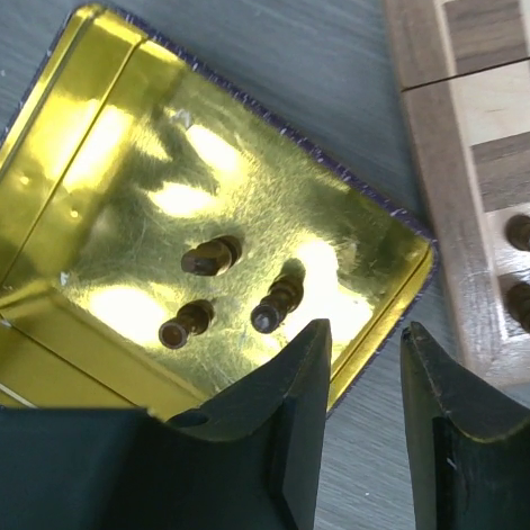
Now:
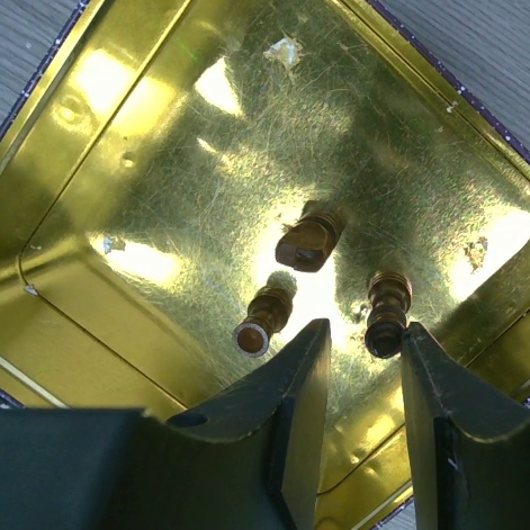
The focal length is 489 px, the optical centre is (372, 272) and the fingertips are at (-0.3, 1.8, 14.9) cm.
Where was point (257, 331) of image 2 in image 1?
[177, 328]
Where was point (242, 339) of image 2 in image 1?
[165, 335]
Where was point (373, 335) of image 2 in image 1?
[254, 317]
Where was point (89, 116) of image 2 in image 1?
[42, 181]
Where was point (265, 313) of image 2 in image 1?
[187, 317]
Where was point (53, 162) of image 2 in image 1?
[15, 218]
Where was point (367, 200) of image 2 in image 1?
[258, 222]
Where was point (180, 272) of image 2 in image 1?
[122, 294]
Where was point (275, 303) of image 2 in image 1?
[197, 309]
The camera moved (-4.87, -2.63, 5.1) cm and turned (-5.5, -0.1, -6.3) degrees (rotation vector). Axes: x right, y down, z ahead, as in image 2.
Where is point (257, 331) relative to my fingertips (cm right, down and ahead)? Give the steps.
Match in image 1: (177, 328)
Lens distortion: small
Without the rotation = (177, 328) rotated by (5.5, 0.1, 6.3) degrees = (176, 259)
Shift in x = 176 - 257 = -81 px
Pixels from centre = 176 - 372 = -196 px
Depth = (focal length * move right - pixels from centre * move ahead) / shift = (489 * (-4.87) - (-196) * 5.1) / (-81) = (-2381.43 - (-999.6)) / (-81) = -1381.83 / (-81) = 17.1 cm
Right of the camera = (x - centre x) * depth / focal length = (257 - 372) * 17.1 / 489 = -4.0 cm
Down from the camera = (y - centre y) * depth / focal length = (331 - 272) * 17.1 / 489 = 2.1 cm
From the fingertips = (right, down, depth) - fingertips = (-4.0, 2.1, 17.1) - (-0.3, 1.8, 14.9) = (-3.7, 0.3, 2.2) cm
Between the fingers? maybe
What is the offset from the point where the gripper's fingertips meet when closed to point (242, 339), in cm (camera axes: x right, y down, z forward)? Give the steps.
Match in image 1: (165, 335)
Lens distortion: small
Without the rotation = (165, 335) rotated by (5.5, 0.1, 6.3) degrees = (164, 265)
Shift in x = 164 - 242 = -78 px
Pixels from centre = 164 - 372 = -208 px
Depth = (focal length * move right - pixels from centre * move ahead) / shift = (489 * (-4.87) - (-208) * 5.1) / (-78) = (-2381.43 - (-1060.8)) / (-78) = -1320.63 / (-78) = 16.9 cm
Right of the camera = (x - centre x) * depth / focal length = (242 - 372) * 16.9 / 489 = -4.5 cm
Down from the camera = (y - centre y) * depth / focal length = (339 - 272) * 16.9 / 489 = 2.3 cm
From the fingertips = (right, down, depth) - fingertips = (-4.5, 2.3, 16.9) - (-0.3, 1.8, 14.9) = (-4.2, 0.5, 2.0) cm
Between the fingers? no
